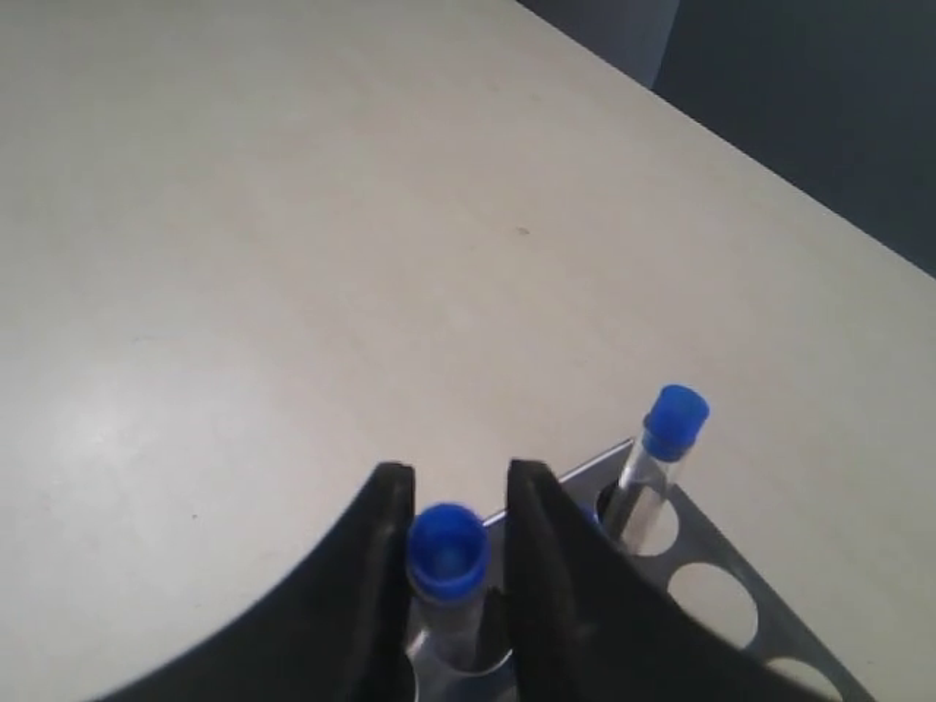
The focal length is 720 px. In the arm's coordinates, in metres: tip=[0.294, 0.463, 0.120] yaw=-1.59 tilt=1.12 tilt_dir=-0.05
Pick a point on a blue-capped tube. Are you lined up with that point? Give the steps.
Blue-capped tube: at (674, 423)
Going straight down, the gripper lands at: (440, 632)
Gap right in the image ≈ 0.050 m
Gap up in the image ≈ 0.037 m
Image right, in the arm's axes = (cos(yaw), sin(yaw)) = (cos(-1.59), sin(-1.59)) = (-0.019, -1.000)
Image up, in the arm's axes = (-sin(yaw), cos(yaw)) = (1.000, -0.019)
Move = gap right × image right + gap up × image up = 0.050 × (-0.019, -1.000) + 0.037 × (1.000, -0.019) = (0.036, -0.051) m
Goal = tip + move = (0.294, 0.463) + (0.036, -0.051) = (0.330, 0.412) m
Distance to move = √(0.036² + (-0.051)²) = 0.062 m
Lined up (within 0.02 m)? 0.062 ≥ 0.02, so no
